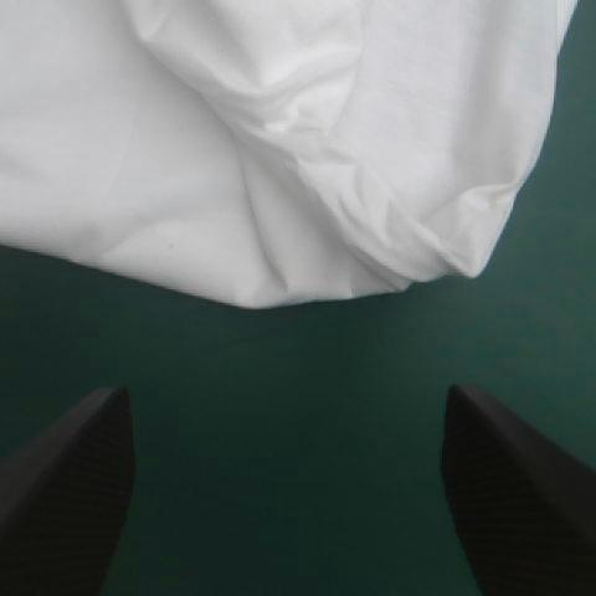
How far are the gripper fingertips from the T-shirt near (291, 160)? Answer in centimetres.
12.7
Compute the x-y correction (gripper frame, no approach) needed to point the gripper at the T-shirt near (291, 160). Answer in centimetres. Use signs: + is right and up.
0.4, 3.1
